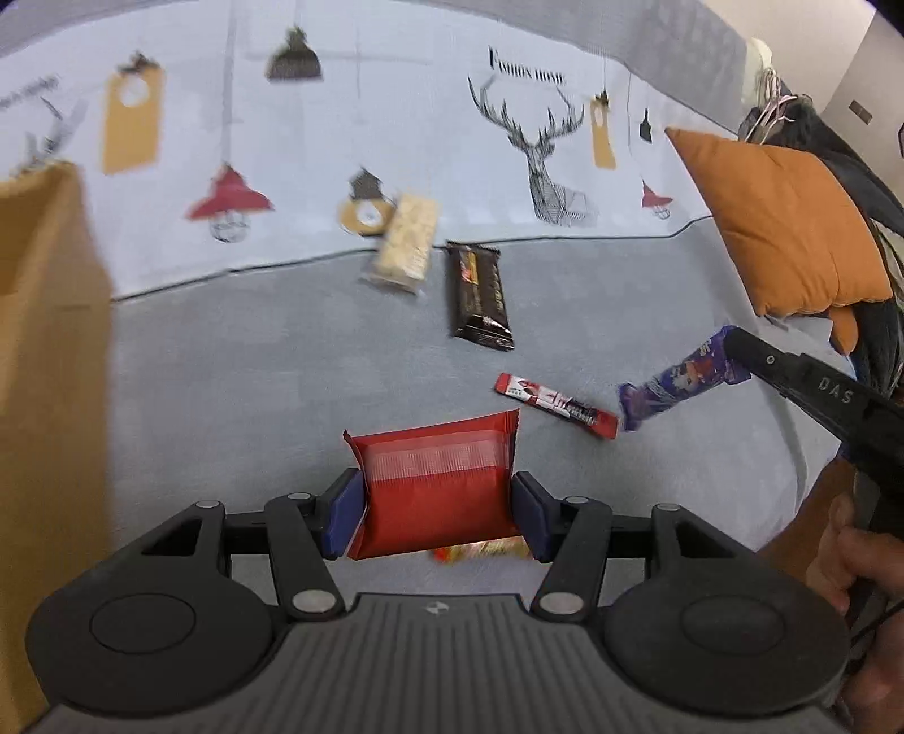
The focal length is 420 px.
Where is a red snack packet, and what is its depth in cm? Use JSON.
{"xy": [435, 486], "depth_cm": 13.3}
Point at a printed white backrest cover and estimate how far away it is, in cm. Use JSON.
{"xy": [351, 130], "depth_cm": 36.7}
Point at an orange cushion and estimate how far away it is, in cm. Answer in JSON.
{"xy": [786, 221], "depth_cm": 54.7}
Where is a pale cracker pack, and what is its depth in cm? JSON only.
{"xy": [404, 244], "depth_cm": 35.1}
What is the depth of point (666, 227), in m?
0.568
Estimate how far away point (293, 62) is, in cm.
31.5
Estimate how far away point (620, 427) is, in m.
0.340
